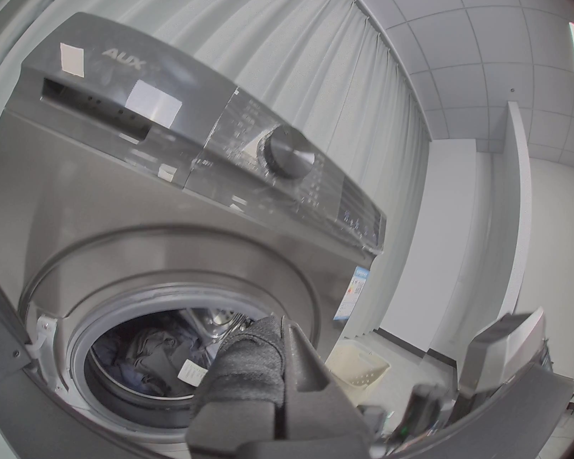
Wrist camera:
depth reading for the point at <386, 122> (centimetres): 130
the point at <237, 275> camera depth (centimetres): 20
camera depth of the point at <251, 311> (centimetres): 22
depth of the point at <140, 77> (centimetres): 9
